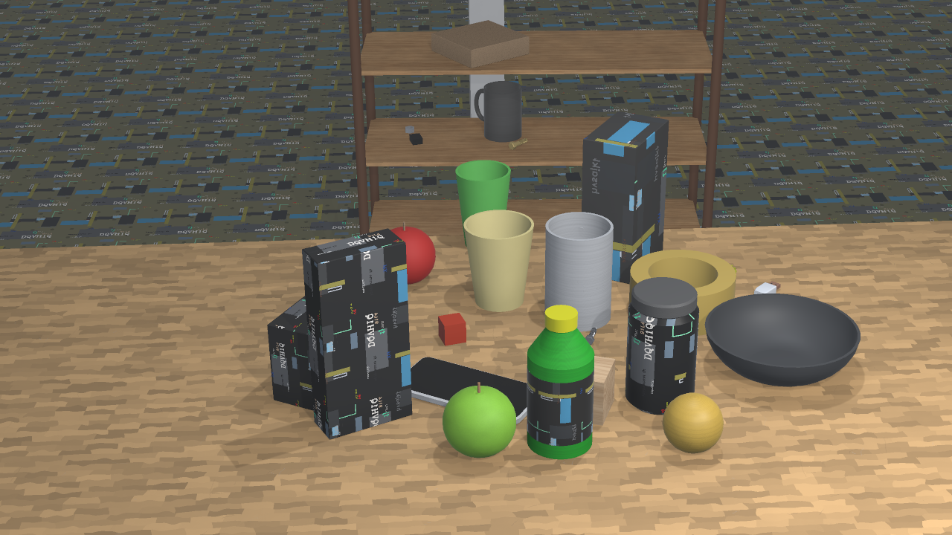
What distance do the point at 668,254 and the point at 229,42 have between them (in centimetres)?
385.0

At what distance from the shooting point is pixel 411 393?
1503 millimetres

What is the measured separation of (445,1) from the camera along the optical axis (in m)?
5.712

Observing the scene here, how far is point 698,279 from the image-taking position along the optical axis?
168.0 cm

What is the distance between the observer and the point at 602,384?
143.5 centimetres

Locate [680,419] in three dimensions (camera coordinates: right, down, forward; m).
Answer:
(0.189, 0.140, 1.381)

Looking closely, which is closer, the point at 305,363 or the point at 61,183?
the point at 305,363

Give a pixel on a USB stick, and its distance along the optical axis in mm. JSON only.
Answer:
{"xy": [767, 287], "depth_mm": 1688}

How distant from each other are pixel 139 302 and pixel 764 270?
0.721 meters

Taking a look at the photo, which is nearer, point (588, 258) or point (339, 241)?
point (339, 241)

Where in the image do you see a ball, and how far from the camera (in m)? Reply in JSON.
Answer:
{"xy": [692, 423], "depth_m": 1.377}

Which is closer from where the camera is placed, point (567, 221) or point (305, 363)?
point (305, 363)

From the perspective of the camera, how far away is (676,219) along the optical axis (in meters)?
3.404

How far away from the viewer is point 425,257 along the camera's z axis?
1699 mm

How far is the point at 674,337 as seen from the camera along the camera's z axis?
1.426 metres

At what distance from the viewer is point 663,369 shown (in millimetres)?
1441

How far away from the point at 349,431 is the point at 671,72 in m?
1.818

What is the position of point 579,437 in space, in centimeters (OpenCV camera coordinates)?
(9.7, 15.9, 139.9)

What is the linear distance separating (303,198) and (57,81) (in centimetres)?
134.2
